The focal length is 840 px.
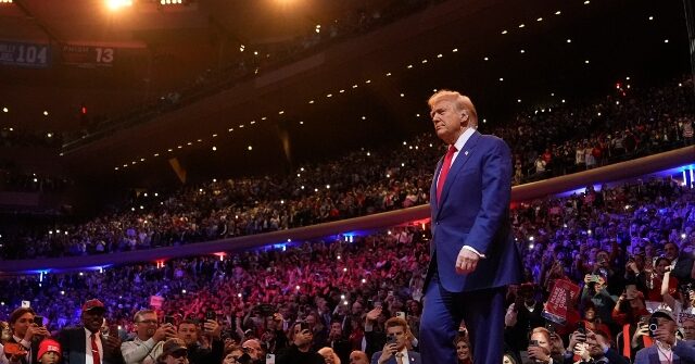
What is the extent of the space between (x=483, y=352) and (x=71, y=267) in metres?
24.7

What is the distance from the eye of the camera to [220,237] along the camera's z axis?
2291 cm

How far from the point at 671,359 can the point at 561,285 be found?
5.87 feet

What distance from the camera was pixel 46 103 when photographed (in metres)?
32.1

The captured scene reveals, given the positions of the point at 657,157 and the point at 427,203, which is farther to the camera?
the point at 427,203

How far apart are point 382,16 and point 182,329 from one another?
16.3 metres

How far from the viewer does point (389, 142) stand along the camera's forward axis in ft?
88.4

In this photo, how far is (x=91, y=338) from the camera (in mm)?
5359

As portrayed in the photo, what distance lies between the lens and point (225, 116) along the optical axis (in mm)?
26031

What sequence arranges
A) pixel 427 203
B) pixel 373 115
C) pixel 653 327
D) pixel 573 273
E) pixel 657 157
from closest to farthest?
1. pixel 653 327
2. pixel 573 273
3. pixel 657 157
4. pixel 427 203
5. pixel 373 115

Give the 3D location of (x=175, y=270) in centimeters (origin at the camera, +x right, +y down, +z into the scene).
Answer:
(-463, 236, 2256)

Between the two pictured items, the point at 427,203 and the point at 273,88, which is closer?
the point at 427,203

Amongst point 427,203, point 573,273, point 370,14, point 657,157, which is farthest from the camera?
point 370,14

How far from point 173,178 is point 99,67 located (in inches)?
190

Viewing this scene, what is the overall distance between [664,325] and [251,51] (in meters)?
25.5

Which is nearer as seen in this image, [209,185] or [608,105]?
[608,105]

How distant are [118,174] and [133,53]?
14.6ft

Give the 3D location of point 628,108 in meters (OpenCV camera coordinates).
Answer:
(6.10, -1.60, 18.23)

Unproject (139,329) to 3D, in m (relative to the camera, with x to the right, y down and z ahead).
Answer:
(-1.33, 0.95, 5.38)

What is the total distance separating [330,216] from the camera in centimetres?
2058

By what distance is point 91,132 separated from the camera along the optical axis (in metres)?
28.6

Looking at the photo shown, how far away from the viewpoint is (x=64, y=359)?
5.27 meters

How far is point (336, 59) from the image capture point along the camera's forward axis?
2227cm
